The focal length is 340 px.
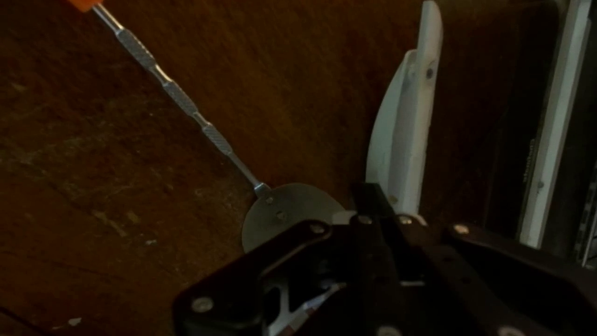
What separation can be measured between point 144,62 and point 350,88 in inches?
4.71

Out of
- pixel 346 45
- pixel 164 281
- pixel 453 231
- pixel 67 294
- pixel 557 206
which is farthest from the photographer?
pixel 557 206

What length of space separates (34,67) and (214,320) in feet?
0.42

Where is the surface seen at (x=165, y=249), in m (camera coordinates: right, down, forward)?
(-0.072, 0.043, 0.181)

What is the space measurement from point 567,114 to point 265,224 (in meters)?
0.27

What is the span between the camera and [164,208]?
6.94 inches

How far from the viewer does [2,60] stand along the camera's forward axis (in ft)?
0.44

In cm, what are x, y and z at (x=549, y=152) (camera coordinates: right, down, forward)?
(21.0, -1.4, 28.9)

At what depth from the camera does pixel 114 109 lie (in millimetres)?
155

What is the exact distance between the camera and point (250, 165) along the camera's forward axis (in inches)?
7.66

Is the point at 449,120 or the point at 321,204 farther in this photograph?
the point at 449,120

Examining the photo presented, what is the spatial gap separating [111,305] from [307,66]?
0.17 metres

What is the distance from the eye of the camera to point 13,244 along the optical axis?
148mm

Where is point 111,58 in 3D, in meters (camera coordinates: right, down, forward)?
(-0.083, -0.048, 0.150)

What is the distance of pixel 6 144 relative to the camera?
13.9cm

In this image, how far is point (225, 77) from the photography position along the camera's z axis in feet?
0.58

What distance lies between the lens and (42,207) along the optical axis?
150mm

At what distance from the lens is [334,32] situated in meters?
0.20

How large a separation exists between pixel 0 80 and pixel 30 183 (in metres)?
0.04

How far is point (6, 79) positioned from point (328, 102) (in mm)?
153

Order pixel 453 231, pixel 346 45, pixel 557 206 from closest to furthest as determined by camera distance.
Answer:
pixel 453 231 → pixel 346 45 → pixel 557 206

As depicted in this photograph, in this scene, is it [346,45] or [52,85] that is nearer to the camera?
[52,85]

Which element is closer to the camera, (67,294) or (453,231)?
(453,231)
